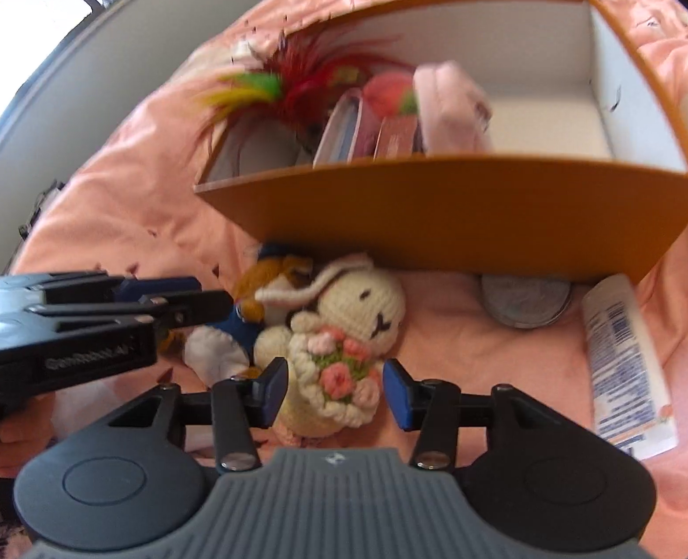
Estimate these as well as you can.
**Question:** Range to the grey wall located at <100, 70>?
**Answer:** 888 mm

**Question:** what is distance of pixel <304, 407> to the camera
**Answer:** 170 mm

**Question:** Say how far pixel <557, 330> is from the grey wall located at <100, 70>.
**Answer:** 1641 mm

**Question:** Is pixel <168, 59> farther from the camera than pixel <431, 22>, or is it the other way around?
**Answer:** pixel <168, 59>

